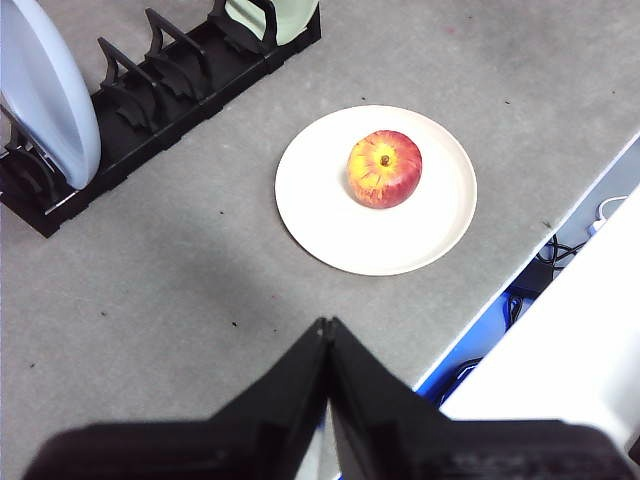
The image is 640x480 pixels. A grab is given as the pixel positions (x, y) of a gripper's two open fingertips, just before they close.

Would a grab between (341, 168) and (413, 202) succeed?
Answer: Yes

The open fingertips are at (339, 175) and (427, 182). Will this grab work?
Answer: Yes

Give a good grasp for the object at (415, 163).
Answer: [[339, 170], [427, 179]]

